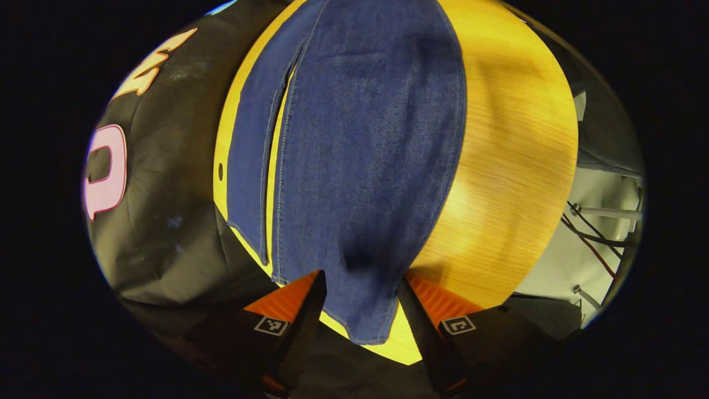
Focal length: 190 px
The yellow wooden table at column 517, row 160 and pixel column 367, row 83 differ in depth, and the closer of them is the yellow wooden table at column 517, row 160.
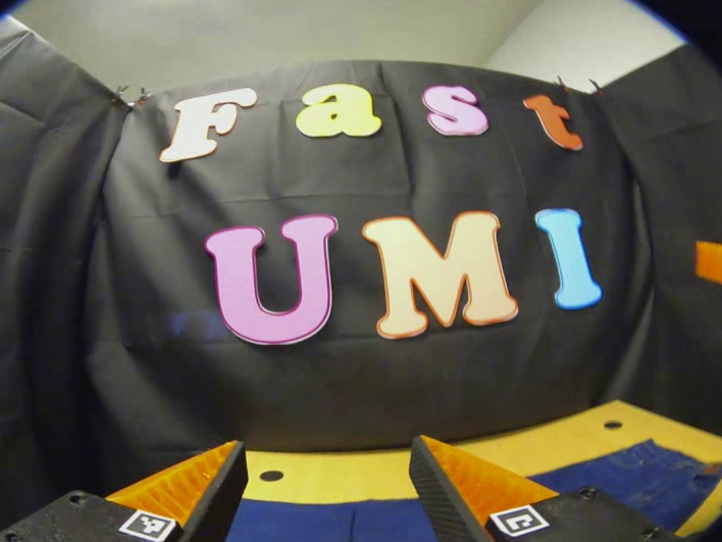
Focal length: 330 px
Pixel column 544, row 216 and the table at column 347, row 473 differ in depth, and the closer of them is the table at column 347, row 473.
